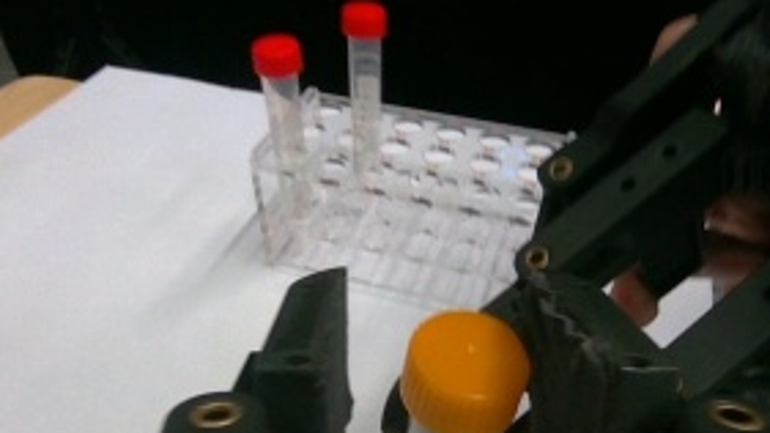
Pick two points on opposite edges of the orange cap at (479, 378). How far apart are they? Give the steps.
Actual size ≈ 2.0 cm
Opposite edges: (405, 360), (525, 390)
Size in pixels = √((525 − 405)² + (390 − 360)²) = 124 px
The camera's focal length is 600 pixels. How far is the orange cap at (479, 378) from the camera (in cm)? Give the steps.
Depth = focal length × actual size / size in pixels = 600 × 2.0 / 124 = 9.7 cm
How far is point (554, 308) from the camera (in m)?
0.091
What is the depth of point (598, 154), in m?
0.131
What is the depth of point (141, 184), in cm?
40.5
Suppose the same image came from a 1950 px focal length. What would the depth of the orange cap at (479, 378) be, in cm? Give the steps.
Depth = focal length × actual size / size in pixels = 1950 × 2.0 / 124 = 31.5 cm
